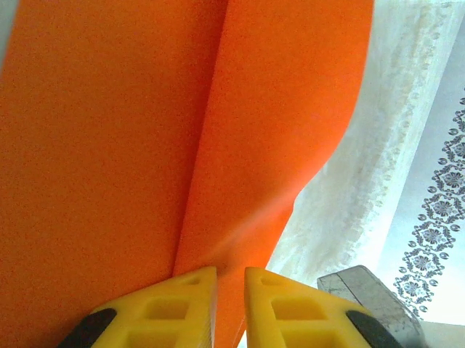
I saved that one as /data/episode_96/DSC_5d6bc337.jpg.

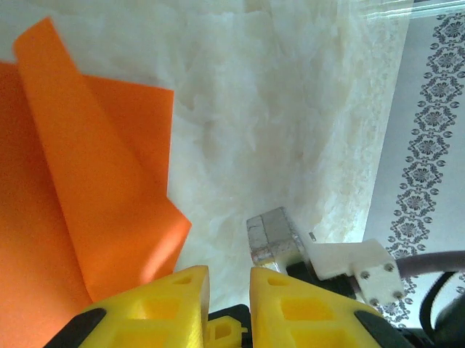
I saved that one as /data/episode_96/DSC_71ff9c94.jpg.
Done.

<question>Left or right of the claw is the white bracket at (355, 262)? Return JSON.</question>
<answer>{"estimate": "right"}</answer>
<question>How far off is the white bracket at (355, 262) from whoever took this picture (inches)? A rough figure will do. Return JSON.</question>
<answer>{"estimate_in": 4}</answer>
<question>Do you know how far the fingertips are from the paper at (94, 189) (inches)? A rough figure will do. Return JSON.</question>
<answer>{"estimate_in": 3}</answer>
